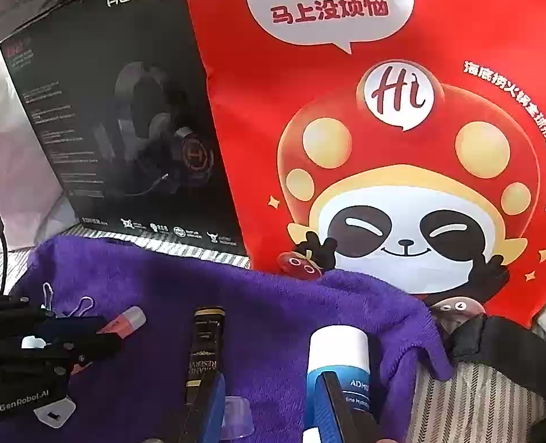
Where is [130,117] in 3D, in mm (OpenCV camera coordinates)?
(-101, -80, 233)

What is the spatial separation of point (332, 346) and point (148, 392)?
0.127 m

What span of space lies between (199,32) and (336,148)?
9.5cm

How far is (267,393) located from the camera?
19.6cm

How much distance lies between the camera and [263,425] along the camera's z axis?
0.592ft

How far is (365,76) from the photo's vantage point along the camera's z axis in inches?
5.95

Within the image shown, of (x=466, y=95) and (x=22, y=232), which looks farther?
(x=22, y=232)

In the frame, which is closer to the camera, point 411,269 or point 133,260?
point 411,269

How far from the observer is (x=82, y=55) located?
0.672 feet

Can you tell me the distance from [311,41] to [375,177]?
77mm

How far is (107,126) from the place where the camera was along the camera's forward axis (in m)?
0.245

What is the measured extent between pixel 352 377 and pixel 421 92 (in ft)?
0.480

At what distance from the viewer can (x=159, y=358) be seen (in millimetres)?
223

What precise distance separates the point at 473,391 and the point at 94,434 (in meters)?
0.259

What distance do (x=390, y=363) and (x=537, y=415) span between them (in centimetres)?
12.2

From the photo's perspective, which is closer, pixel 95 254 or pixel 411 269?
pixel 411 269

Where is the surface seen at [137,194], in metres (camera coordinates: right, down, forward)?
(-0.116, -0.027, 0.288)

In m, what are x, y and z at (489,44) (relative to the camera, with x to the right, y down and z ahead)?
(0.091, -0.082, 0.117)

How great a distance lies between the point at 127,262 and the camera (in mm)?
265

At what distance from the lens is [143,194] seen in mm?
287

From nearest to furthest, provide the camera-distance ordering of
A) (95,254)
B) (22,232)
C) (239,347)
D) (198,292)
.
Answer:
(239,347), (198,292), (95,254), (22,232)

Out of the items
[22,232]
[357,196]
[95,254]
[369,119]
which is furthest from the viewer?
[22,232]

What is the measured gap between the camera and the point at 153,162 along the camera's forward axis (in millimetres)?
257
